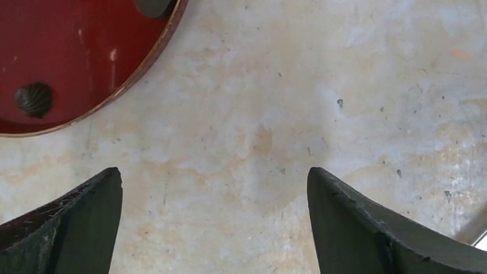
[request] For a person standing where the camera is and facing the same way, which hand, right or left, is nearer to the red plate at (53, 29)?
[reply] left
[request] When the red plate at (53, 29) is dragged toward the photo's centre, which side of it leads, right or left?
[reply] right
